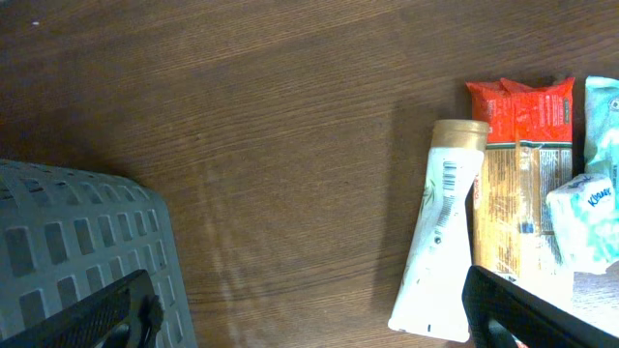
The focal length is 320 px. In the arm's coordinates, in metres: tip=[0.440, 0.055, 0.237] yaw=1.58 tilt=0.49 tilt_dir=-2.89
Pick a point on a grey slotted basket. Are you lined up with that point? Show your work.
Grey slotted basket: at (87, 228)
Where the gripper would land: (338, 211)
Error right in the picture ≈ -0.172 m
Error up in the picture ≈ -0.003 m
Picture right, in the arm's axes = (cos(yaw), sin(yaw)) = (cos(1.58), sin(1.58)) = (-0.009, 1.000)
Picture up, in the arm's axes = (-sin(yaw), cos(yaw)) = (-1.000, -0.009)
Move = error right × picture right + error up × picture up = -0.172 × (-0.009, 1.000) + (-0.003) × (-1.000, -0.009) = (0.005, -0.172) m
Goal = tip + move = (0.440, 0.055) + (0.005, -0.172) = (0.445, -0.117) m
Length of the move = √(0.005² + (-0.172)²) = 0.172 m
Lined up (within 0.02 m)? 0.172 ≥ 0.02, so no
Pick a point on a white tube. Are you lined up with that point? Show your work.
White tube: at (428, 314)
Where the gripper would land: (338, 211)
Error right in the picture ≈ 0.090 m
Error up in the picture ≈ -0.098 m
Picture right, in the arm's axes = (cos(yaw), sin(yaw)) = (cos(1.58), sin(1.58)) = (-0.009, 1.000)
Picture up, in the arm's axes = (-sin(yaw), cos(yaw)) = (-1.000, -0.009)
Move = error right × picture right + error up × picture up = 0.090 × (-0.009, 1.000) + (-0.098) × (-1.000, -0.009) = (0.097, 0.091) m
Goal = tip + move = (0.440, 0.055) + (0.097, 0.091) = (0.537, 0.146) m
Length of the move = √(0.097² + 0.091²) = 0.133 m
Lined up (within 0.02 m)? 0.133 ≥ 0.02, so no
